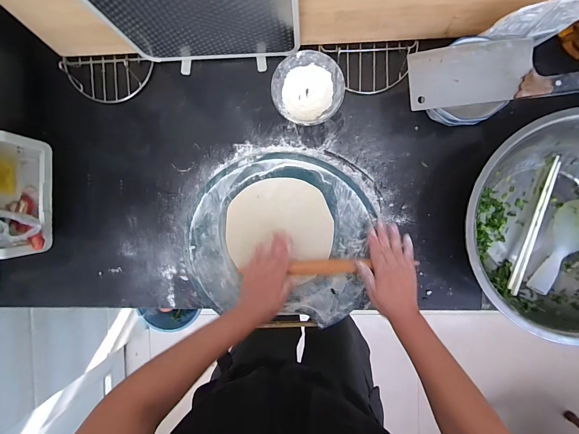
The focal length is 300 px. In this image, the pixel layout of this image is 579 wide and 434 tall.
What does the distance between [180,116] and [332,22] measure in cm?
31.9

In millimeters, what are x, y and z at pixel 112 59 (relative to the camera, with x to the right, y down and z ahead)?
(-339, -302, 572)

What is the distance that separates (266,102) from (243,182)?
15.6cm

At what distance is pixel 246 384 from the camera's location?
0.39m

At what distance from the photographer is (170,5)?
16.28 inches

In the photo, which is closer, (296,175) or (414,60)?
(414,60)

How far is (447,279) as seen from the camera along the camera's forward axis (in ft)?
1.82

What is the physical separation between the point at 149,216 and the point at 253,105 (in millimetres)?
293

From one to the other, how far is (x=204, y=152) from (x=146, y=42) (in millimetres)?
201

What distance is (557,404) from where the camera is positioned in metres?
1.25

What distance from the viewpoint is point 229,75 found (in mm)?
560

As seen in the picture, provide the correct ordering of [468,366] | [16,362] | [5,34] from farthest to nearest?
[468,366]
[16,362]
[5,34]

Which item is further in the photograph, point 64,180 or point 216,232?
point 64,180

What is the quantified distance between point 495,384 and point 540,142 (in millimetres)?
1413

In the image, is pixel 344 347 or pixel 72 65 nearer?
pixel 72 65

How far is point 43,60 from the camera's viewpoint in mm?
566

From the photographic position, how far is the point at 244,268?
54.4 centimetres

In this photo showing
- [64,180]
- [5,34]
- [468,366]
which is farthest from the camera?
[468,366]

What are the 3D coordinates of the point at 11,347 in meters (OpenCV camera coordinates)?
(-0.670, 0.315, 0.720)

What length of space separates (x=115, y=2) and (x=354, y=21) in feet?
1.16

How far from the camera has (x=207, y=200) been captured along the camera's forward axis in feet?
1.85

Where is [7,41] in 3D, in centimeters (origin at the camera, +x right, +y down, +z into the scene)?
(-48.3, -30.1, 51.2)

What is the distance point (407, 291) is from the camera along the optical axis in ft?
1.64
